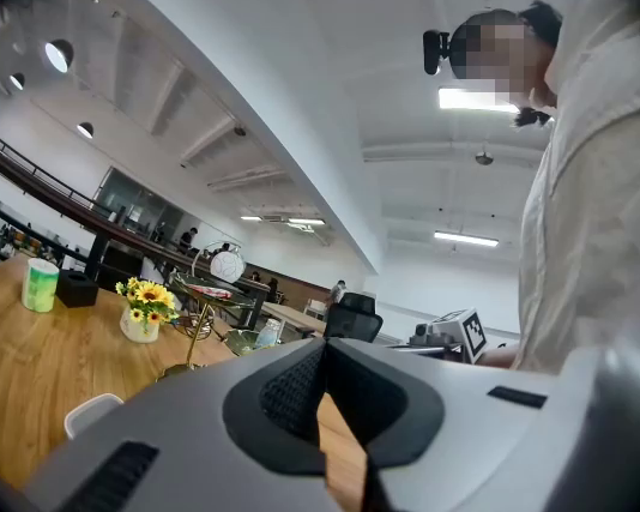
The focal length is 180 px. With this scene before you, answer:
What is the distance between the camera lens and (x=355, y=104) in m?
2.041

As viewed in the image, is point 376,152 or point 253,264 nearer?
point 376,152

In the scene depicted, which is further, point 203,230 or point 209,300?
point 203,230

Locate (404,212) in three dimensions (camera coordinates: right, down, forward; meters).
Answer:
(1.880, -0.957, 3.758)

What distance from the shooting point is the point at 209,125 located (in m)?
3.043

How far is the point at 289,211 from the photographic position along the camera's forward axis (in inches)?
208.88

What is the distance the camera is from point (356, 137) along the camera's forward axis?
2448mm

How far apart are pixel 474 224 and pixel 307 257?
4470mm

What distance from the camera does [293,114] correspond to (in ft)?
4.780

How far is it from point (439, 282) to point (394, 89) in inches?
157.97

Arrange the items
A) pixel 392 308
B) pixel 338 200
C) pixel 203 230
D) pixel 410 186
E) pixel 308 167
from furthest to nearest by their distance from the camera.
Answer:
pixel 203 230, pixel 392 308, pixel 410 186, pixel 338 200, pixel 308 167

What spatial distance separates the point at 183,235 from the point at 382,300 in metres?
6.113

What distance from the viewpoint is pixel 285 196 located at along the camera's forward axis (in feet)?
15.922

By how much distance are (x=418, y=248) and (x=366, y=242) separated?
1.937 meters

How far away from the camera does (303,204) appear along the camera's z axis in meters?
4.966

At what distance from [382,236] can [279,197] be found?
3070 mm

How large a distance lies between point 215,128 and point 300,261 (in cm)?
423.2

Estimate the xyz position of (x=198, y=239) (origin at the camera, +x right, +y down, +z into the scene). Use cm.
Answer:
(-403.9, -54.4, 534.9)

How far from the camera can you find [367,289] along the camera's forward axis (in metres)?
4.567

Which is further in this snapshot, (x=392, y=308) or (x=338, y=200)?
(x=392, y=308)

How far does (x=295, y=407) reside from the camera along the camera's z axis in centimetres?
7.4

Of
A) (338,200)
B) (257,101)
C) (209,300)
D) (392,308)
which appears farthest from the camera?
(392,308)

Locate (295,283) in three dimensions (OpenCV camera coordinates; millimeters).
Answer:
(-745, 841, 5438)
